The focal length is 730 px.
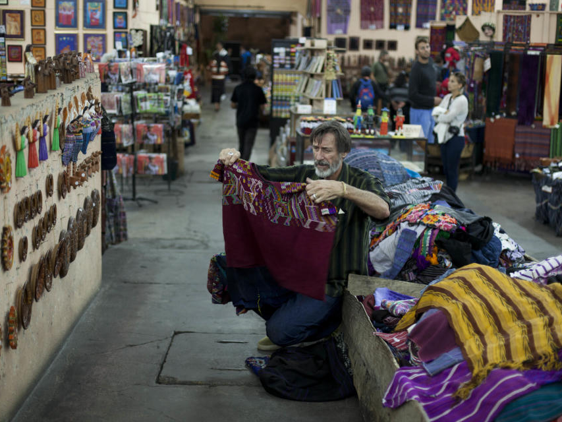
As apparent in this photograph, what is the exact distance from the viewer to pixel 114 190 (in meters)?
7.13

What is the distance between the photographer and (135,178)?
10.2 metres

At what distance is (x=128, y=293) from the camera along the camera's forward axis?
6.06 meters

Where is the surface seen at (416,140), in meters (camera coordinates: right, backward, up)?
(1.62, -8.70, 0.84)

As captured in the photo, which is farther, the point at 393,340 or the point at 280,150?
the point at 280,150

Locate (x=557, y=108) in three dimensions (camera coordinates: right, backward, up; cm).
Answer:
(398, -1045, 147)

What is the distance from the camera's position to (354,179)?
4.34m

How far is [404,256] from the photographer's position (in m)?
4.93

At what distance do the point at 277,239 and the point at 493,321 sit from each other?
4.77ft

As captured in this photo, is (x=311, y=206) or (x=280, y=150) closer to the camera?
(x=311, y=206)

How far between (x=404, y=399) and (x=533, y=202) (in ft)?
24.6

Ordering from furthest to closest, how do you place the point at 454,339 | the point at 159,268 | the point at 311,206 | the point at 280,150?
the point at 280,150, the point at 159,268, the point at 311,206, the point at 454,339

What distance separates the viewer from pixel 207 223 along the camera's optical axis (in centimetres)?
854

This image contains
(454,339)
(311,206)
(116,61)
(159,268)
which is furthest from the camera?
(116,61)

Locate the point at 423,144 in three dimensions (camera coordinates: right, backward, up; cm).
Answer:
(171, -870, 79)

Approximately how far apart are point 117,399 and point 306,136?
200 inches

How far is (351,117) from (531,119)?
3.02 m

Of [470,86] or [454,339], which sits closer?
[454,339]

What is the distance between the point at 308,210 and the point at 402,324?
2.69 feet

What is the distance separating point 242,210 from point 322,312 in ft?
2.59

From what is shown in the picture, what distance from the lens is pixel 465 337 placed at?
325 cm

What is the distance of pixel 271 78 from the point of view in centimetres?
1317

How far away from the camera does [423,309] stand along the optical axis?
367 cm
